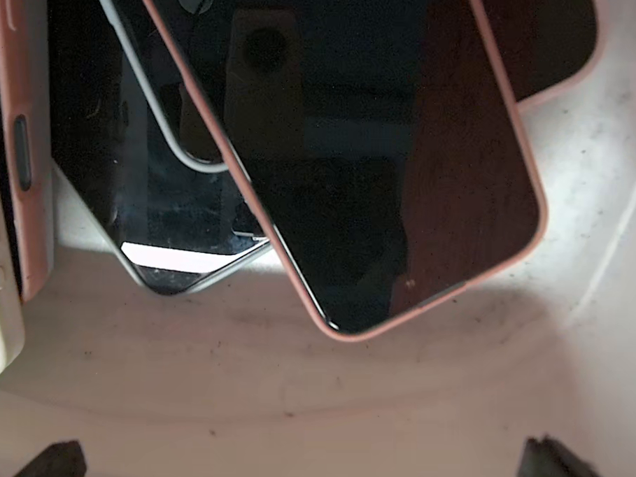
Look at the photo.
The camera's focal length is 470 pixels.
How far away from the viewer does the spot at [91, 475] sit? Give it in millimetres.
141
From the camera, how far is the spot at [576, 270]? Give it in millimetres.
169
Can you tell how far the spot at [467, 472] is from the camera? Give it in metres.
0.145
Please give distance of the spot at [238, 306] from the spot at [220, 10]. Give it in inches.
4.1
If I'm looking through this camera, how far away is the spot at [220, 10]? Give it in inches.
4.7
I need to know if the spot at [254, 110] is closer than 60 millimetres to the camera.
no
